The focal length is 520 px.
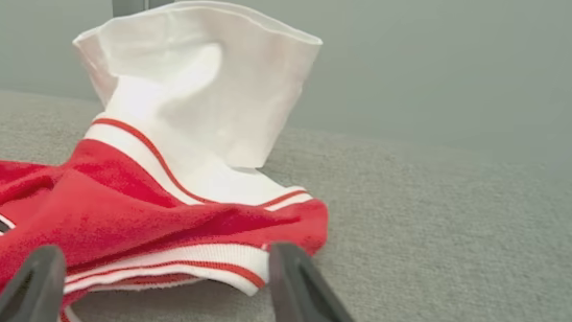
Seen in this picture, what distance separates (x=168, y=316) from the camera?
7.41 inches

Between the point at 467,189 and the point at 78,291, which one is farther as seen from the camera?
the point at 467,189

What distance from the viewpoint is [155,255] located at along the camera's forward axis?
179 millimetres

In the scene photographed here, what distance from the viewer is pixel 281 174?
286 mm

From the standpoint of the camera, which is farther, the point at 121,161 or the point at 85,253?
the point at 121,161

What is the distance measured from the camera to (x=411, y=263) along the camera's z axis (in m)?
0.243

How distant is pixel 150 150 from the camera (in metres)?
0.218

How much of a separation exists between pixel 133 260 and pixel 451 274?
14.1cm

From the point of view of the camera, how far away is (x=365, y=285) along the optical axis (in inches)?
8.86

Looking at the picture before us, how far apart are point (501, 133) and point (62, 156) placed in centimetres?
55.0

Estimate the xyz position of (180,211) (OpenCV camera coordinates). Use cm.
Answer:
(-3.7, 1.8, 18.1)

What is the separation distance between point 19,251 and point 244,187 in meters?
0.125

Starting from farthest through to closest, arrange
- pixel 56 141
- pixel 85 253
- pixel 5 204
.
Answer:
pixel 56 141 > pixel 5 204 > pixel 85 253

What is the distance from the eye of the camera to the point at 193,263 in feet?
0.583

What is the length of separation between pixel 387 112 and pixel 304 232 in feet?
1.578

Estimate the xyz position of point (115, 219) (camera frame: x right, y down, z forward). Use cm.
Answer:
(-5.6, 1.9, 16.6)

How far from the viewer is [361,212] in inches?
10.58

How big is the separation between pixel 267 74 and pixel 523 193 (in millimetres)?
157

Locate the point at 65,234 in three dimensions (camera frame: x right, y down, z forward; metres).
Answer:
(-0.070, 0.023, 0.154)

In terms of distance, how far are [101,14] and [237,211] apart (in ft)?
1.584

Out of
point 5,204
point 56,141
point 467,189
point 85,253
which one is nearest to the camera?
point 85,253

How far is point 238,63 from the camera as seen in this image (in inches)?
10.01
